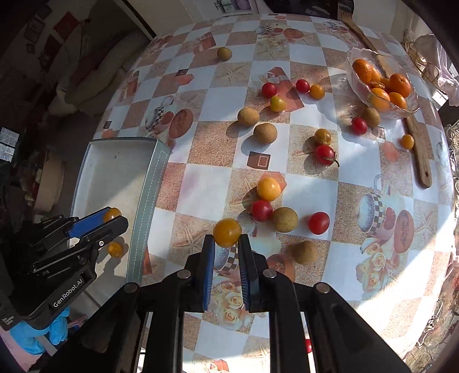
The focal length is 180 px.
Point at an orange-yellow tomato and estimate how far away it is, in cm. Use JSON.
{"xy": [227, 231], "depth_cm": 11.5}
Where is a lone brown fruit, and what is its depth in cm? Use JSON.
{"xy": [224, 54], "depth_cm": 23.2}
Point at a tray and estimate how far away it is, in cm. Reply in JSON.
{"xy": [149, 186], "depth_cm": 21.2}
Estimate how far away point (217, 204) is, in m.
0.206
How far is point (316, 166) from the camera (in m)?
0.178
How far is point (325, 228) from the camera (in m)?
0.150
